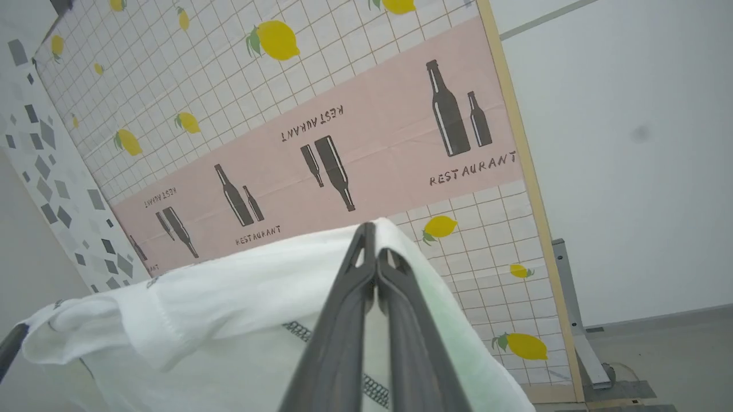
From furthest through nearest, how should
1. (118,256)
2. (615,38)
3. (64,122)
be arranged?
(118,256)
(64,122)
(615,38)

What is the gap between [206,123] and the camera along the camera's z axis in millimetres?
704

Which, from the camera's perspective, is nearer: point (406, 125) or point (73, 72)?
point (406, 125)

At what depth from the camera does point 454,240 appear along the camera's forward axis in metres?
0.63

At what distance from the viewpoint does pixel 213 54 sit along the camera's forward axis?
0.64 metres

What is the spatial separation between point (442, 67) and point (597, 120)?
39.2 centimetres

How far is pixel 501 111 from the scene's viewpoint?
526mm

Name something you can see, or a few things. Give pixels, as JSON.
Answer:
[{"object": "garment", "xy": [229, 304]}]

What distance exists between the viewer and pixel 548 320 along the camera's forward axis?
62.7 cm

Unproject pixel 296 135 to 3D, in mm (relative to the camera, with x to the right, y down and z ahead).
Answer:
(-162, -160, 652)

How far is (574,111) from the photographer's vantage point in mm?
625

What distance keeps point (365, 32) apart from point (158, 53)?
1.734ft

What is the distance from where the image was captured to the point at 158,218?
2.810 feet

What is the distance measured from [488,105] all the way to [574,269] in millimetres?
529

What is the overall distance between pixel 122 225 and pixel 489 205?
1119 mm

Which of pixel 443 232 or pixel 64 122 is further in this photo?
pixel 64 122

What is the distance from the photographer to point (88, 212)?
37.05 inches

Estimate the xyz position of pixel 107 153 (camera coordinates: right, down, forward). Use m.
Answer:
(-0.784, -0.157, 0.827)
